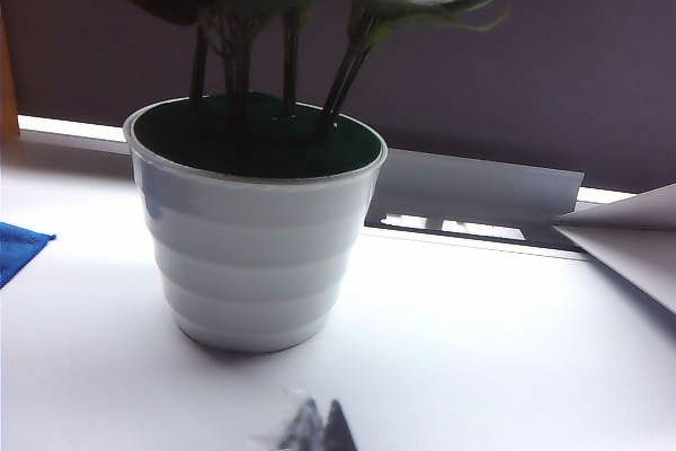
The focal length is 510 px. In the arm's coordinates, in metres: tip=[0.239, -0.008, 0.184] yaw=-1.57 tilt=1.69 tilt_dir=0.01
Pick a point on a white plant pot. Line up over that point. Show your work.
White plant pot: pixel (254, 249)
Going straight down, the gripper lands: below the picture
Gap right in the picture: about -0.052 m
Gap up in the picture: about 0.186 m
Picture right, in the arm's axes = (cos(yaw), sin(yaw)) = (cos(-1.57), sin(-1.57)) = (0.001, -1.000)
Picture up, in the arm's axes = (-sin(yaw), cos(yaw)) = (1.000, 0.001)
Move = gap right * picture right + gap up * picture up = -0.052 * (0.001, -1.000) + 0.186 * (1.000, 0.001) = (0.186, 0.052) m
New position = tip + move = (0.239, -0.008) + (0.186, 0.052) = (0.425, 0.044) m
Length of the move = sqrt(0.186^2 + 0.052^2) = 0.193 m
Lined up to begin with (within 0.02 m)? 0.193 >= 0.02, so no
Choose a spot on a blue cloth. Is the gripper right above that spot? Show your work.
Blue cloth: pixel (17, 249)
Going straight down, the gripper lands: below the picture
Gap right in the picture: about -0.257 m
Gap up in the picture: about 0.287 m
Picture right, in the arm's axes = (cos(yaw), sin(yaw)) = (cos(-1.57), sin(-1.57)) = (0.001, -1.000)
Picture up, in the arm's axes = (-sin(yaw), cos(yaw)) = (1.000, 0.001)
Move = gap right * picture right + gap up * picture up = -0.257 * (0.001, -1.000) + 0.287 * (1.000, 0.001) = (0.287, 0.257) m
New position = tip + move = (0.239, -0.008) + (0.287, 0.257) = (0.526, 0.249) m
Length of the move = sqrt(0.287^2 + 0.257^2) = 0.385 m
Lined up (within 0.02 m)? 0.385 >= 0.02, so no
